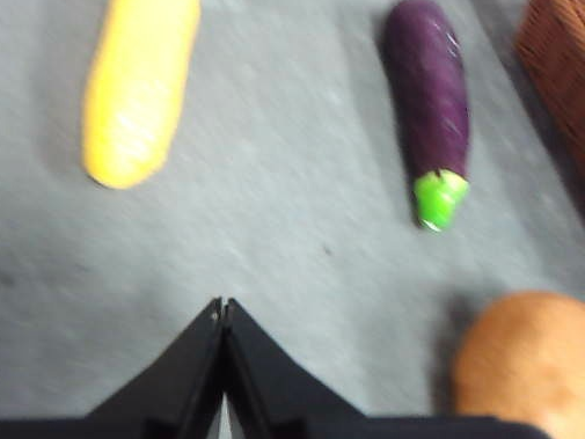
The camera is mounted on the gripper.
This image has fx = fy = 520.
Seen from the camera, does reaching the wicker at (x=550, y=42) from its left put the hand between the purple vegetable at (x=421, y=46) and the wicker at (x=550, y=42)?
(A) no
(B) yes
(B)
Suppose the robot spins its wrist half a turn around the camera's viewing axis. Would the purple vegetable at (x=421, y=46) then appear left or right of the wicker at (x=550, y=42)?
(A) right
(B) left
(A)
